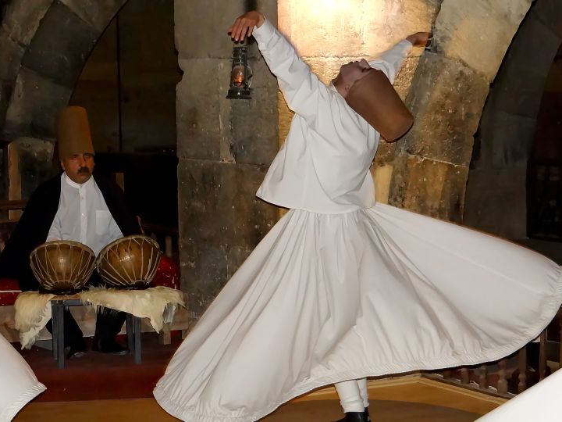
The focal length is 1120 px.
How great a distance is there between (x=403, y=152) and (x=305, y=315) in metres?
2.00

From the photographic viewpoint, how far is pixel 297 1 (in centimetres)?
609

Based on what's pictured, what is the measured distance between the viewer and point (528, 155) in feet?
37.1

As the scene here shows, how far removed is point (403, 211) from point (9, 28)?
6.48 meters

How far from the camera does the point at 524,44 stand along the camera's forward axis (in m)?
10.8

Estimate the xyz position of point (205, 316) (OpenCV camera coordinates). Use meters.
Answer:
(-0.34, 0.48, 5.10)

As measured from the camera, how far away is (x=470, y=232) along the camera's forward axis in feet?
16.7

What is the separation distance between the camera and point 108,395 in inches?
235

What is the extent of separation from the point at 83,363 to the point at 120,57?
636 centimetres

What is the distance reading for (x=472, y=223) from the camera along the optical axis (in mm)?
10973

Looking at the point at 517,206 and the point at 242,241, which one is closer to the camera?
the point at 242,241

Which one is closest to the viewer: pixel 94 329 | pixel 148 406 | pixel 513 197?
pixel 148 406

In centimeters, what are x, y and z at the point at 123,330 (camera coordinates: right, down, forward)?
(-103, 78, 731)

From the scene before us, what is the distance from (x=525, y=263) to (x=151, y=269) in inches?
93.1

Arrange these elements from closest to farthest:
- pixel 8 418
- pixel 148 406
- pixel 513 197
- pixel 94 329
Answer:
pixel 8 418, pixel 148 406, pixel 94 329, pixel 513 197

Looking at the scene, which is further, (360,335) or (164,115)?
(164,115)

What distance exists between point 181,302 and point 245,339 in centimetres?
189

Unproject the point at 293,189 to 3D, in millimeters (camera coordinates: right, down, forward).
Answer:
(54, -96, 4983)

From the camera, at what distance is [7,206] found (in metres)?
8.51

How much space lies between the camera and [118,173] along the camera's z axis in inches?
467

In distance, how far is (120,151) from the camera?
40.6ft

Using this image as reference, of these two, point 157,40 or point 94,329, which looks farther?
point 157,40

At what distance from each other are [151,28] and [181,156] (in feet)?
17.9
